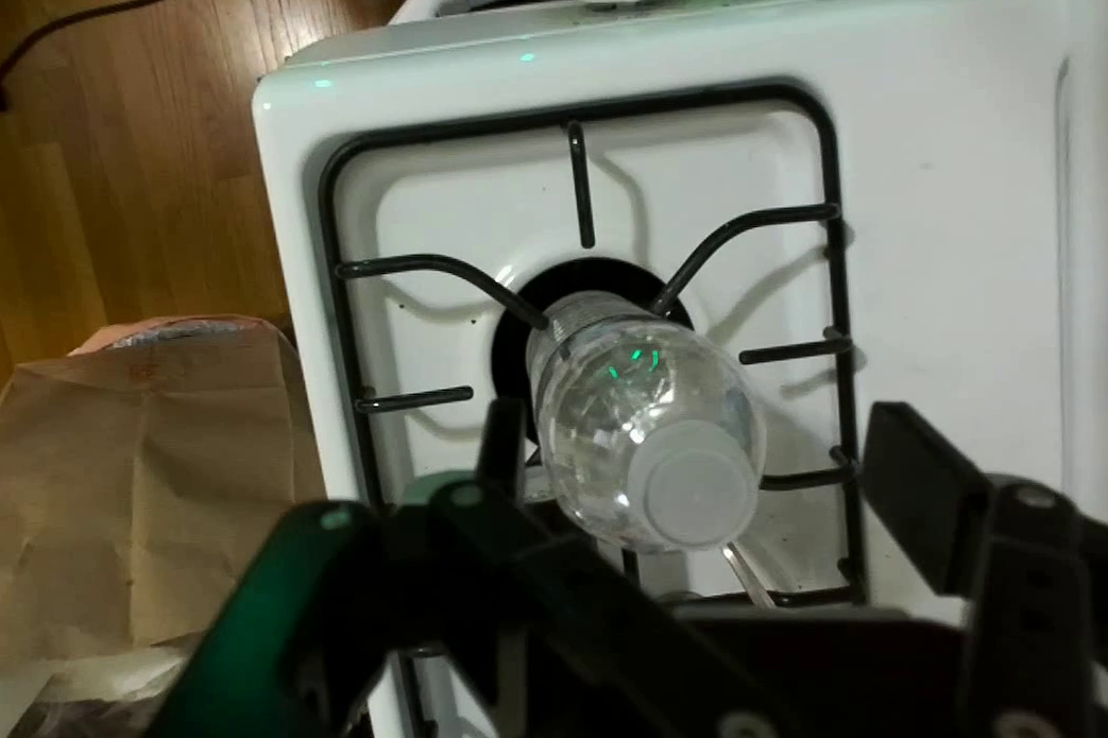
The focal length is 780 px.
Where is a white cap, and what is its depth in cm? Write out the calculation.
Location: (692, 476)
Edges: (642, 440), (743, 530)
Apparent size = √((743 - 642)² + (530 - 440)²) = 135 px
Actual size ≈ 3.0 cm
Depth = focal length · actual size / apparent size = 780 · 3.0 / 135 = 17.3 cm
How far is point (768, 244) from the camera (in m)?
0.367
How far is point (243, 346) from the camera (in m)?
0.749
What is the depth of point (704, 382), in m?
0.195
